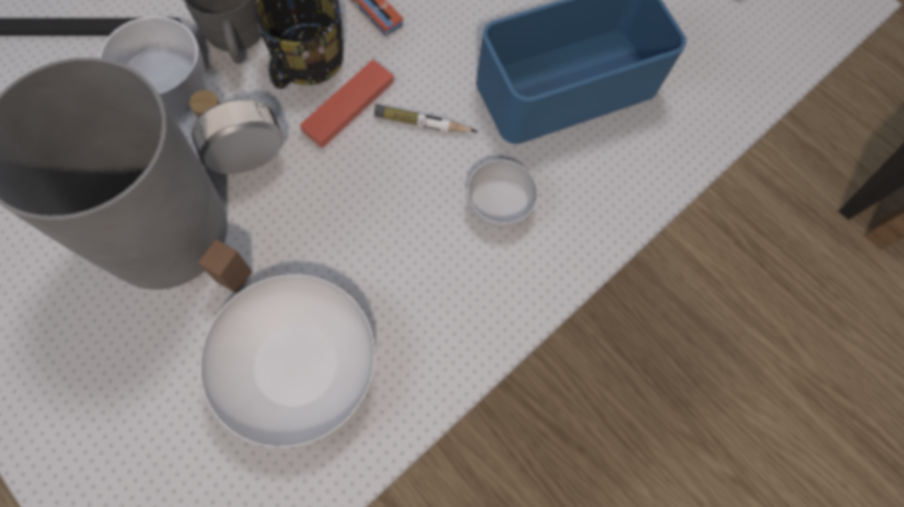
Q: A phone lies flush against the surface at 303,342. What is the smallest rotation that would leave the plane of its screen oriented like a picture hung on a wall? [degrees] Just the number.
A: 90
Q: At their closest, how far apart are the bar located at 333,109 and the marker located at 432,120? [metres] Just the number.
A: 0.01
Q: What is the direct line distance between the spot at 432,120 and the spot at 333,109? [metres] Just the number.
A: 0.11
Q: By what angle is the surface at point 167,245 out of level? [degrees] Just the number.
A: 88
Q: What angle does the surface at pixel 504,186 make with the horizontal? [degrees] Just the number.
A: 1
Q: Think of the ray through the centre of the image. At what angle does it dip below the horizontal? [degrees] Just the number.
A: 70
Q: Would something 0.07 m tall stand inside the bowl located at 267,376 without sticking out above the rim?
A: nope
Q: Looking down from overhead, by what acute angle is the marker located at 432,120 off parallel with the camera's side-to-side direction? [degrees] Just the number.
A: 12
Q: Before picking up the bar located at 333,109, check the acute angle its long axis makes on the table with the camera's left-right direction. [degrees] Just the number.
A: 50
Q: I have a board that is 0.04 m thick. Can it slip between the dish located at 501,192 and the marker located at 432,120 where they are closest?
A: yep
